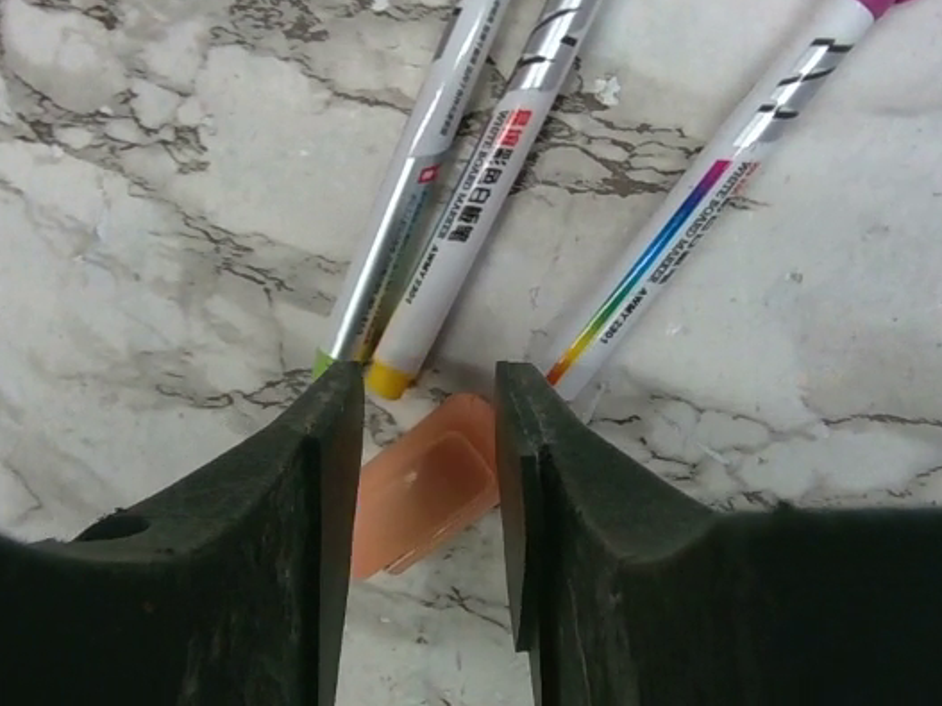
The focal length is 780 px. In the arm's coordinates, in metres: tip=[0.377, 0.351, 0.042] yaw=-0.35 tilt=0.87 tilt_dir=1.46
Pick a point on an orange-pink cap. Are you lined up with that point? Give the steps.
Orange-pink cap: pixel (428, 488)
Spot straight below the gripper: (462, 361)
Offset right in the image ≈ -0.003 m
Offset up in the image ≈ -0.023 m
Image right, in the arm's axes = (cos(yaw), sin(yaw)) = (cos(-0.35), sin(-0.35)) = (0.939, -0.343)
Image up, in the arm's axes = (-sin(yaw), cos(yaw)) = (0.343, 0.939)
Move = offset right × image right + offset up × image up = -0.003 × (0.939, -0.343) + (-0.023) × (0.343, 0.939) = (-0.011, -0.021) m
New position = tip + move = (0.377, 0.351) + (-0.011, -0.021) = (0.366, 0.330) m
Distance to move = √((-0.011)² + (-0.021)²) = 0.024 m
Lined up (within 0.02 m)? 0.024 ≥ 0.02, so no
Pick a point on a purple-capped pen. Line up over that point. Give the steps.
Purple-capped pen: pixel (749, 143)
Spot straight below the gripper: (462, 361)
Offset right in the image ≈ 0.059 m
Offset up in the image ≈ 0.045 m
Image right, in the arm's axes = (cos(yaw), sin(yaw)) = (cos(-0.35), sin(-0.35)) = (0.939, -0.343)
Image up, in the arm's axes = (-sin(yaw), cos(yaw)) = (0.343, 0.939)
Move = offset right × image right + offset up × image up = 0.059 × (0.939, -0.343) + 0.045 × (0.343, 0.939) = (0.071, 0.022) m
New position = tip + move = (0.377, 0.351) + (0.071, 0.022) = (0.448, 0.373) m
Distance to move = √(0.071² + 0.022²) = 0.074 m
Lined up already (within 0.02 m)? 0.074 ≥ 0.02, so no
